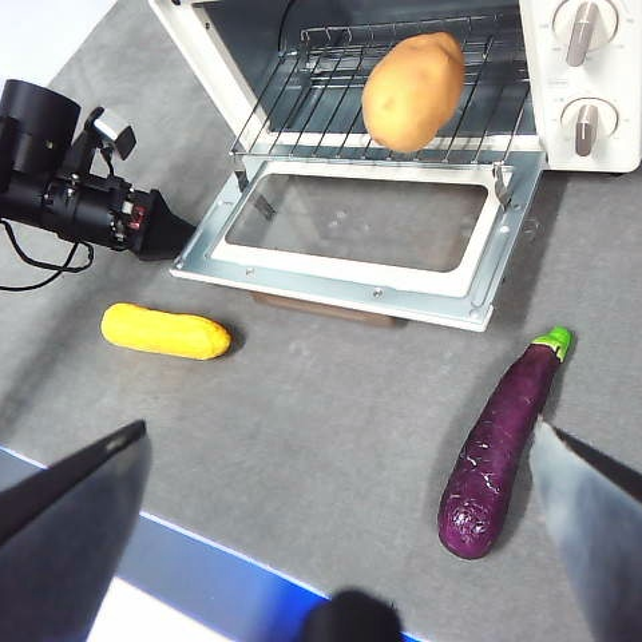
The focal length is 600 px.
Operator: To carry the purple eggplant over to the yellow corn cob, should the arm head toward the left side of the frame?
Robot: Yes
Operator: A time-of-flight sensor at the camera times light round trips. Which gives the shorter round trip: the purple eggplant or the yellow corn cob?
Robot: The purple eggplant
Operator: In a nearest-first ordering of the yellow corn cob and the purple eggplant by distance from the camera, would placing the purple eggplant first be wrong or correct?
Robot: Correct
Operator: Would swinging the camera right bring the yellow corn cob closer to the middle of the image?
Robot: No
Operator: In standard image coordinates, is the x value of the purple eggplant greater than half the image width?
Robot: Yes
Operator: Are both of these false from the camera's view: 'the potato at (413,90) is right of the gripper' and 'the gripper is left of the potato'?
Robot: No
